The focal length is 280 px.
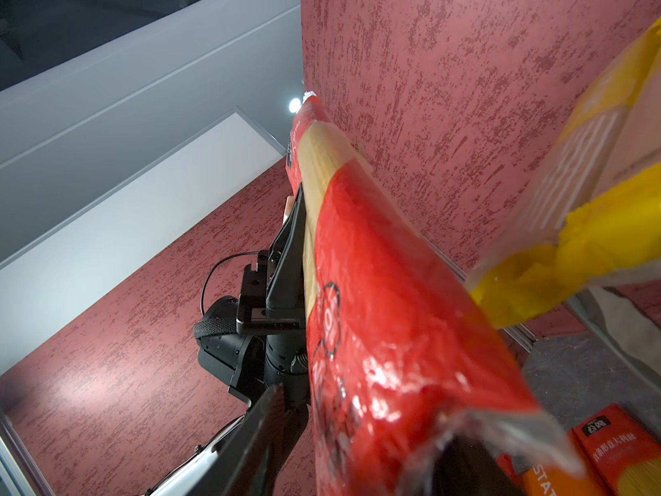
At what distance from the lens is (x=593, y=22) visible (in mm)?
309

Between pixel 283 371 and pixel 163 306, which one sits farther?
pixel 163 306

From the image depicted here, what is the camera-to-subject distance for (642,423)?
1.268 ft

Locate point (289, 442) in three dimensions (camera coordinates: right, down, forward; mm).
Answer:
(-39, 177, 279)

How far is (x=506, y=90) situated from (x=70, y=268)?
3.664 ft

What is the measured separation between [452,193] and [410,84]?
0.253 meters

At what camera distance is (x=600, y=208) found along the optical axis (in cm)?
8.4

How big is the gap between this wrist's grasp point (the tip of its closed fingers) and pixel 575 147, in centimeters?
18.0

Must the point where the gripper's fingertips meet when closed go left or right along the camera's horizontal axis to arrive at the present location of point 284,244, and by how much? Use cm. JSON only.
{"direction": "left", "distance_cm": 4.2}

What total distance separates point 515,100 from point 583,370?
51.4 cm

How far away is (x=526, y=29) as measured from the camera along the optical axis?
359 millimetres

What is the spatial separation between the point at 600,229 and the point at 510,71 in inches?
17.86

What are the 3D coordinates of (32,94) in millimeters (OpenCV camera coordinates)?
(-1295, -626, 1289)

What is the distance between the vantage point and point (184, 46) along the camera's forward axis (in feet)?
5.201

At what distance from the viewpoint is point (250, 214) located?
2.925 feet

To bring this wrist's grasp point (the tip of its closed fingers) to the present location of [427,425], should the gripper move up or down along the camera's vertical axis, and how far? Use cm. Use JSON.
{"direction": "up", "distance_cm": 1.7}

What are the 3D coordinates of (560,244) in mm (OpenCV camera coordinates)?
(84, -1, 96)

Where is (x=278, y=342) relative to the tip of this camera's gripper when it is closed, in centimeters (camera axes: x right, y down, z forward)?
(-4.7, 2.3, 13.6)

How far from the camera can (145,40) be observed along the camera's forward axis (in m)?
1.443

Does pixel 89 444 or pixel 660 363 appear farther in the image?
pixel 89 444

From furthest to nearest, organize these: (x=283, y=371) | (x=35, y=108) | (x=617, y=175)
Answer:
1. (x=35, y=108)
2. (x=283, y=371)
3. (x=617, y=175)

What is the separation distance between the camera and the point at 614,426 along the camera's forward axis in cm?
38.8

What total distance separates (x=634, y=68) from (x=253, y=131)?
1.014 meters

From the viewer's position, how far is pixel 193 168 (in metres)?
0.956

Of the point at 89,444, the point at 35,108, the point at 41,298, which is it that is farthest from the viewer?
the point at 35,108

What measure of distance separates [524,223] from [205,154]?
103.1 centimetres

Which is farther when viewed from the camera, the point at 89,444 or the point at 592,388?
the point at 89,444
